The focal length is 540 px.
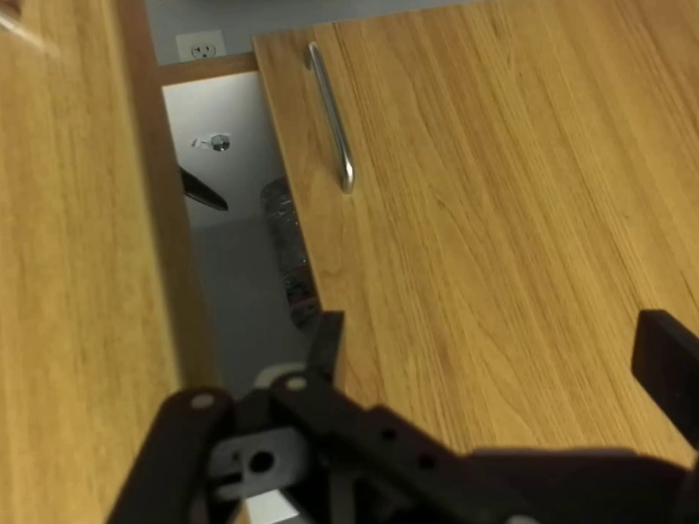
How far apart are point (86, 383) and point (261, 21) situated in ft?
2.567

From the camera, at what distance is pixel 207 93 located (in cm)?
43.2

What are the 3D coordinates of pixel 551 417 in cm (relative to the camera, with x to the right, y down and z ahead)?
(12.4, 9.6, 32.3)

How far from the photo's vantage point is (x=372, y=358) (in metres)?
0.331

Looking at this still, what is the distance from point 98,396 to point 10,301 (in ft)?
0.133

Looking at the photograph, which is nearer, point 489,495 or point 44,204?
point 489,495

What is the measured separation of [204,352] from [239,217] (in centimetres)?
50.5

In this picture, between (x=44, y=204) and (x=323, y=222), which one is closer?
(x=44, y=204)

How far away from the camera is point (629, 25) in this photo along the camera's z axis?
1.377ft

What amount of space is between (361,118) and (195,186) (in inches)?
9.36

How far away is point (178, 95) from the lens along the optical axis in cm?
43.0

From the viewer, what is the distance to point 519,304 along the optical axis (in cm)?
34.5

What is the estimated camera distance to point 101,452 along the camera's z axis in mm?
139

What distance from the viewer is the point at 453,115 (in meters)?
0.386

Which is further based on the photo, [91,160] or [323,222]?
[323,222]

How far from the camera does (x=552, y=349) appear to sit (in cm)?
33.7

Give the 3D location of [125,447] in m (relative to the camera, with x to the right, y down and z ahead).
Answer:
(-0.056, 0.046, 0.138)

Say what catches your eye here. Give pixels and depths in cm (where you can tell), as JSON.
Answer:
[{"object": "metal handle", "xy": [331, 120], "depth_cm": 34.7}, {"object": "wooden door", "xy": [535, 218], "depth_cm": 36.5}, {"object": "wall outlet", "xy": [202, 47]}]
